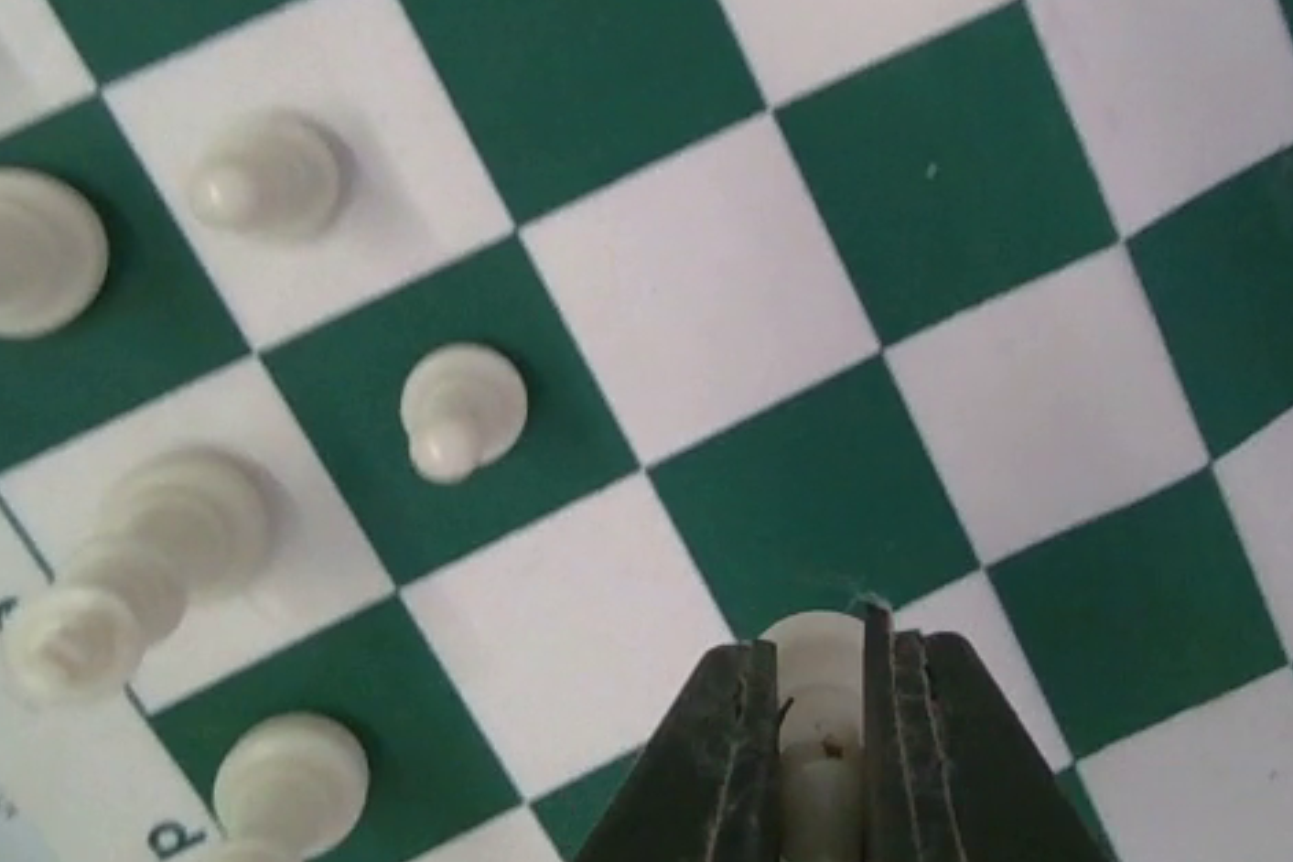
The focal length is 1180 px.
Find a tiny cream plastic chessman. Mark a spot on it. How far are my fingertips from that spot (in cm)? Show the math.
Where the fingertips would meet: at (841, 707), depth ≈ 9.5 cm
Tiny cream plastic chessman: at (177, 544), depth ≈ 13.9 cm
Forward = object depth - fingertip depth = 13.9 - 9.5 = 4.4 cm
Right of the fingertips ≈ -7.8 cm
Down from the fingertips ≈ -0.3 cm
Total distance = √(forward² + right² + down²) = √(4.4² + (-7.8)² + (-0.3)²) = 9.0 cm
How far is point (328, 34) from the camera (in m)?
0.146
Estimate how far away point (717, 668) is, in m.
0.086
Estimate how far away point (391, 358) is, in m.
0.154
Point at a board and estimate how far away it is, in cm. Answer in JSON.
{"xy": [937, 9], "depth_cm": 15.9}
